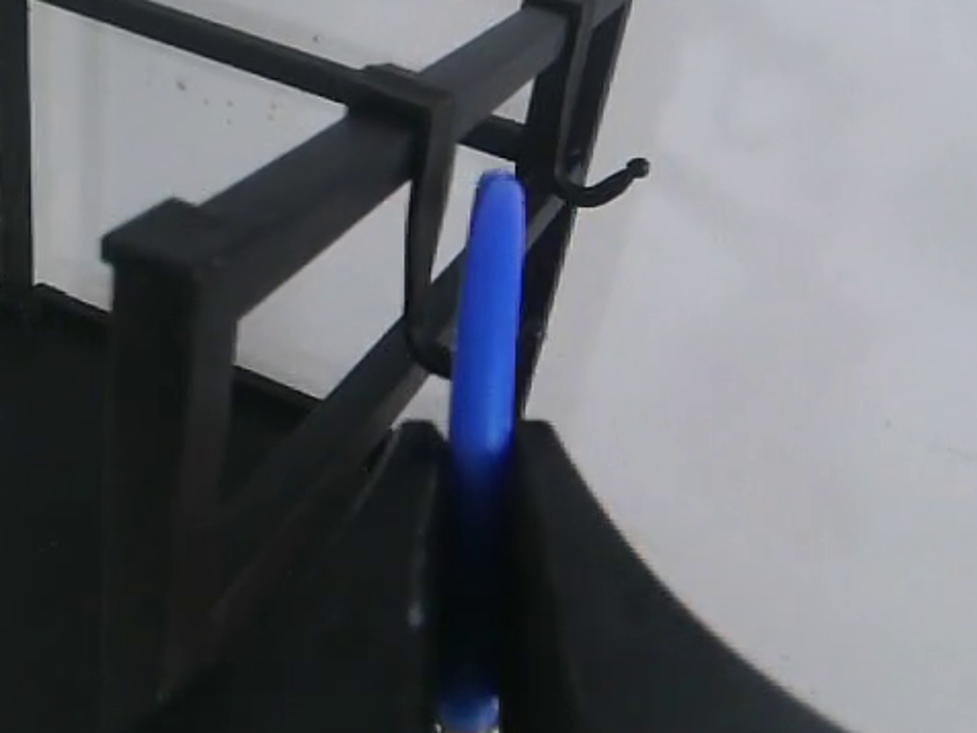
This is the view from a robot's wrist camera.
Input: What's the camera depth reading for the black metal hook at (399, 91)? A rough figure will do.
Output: Approx. 154 millimeters.
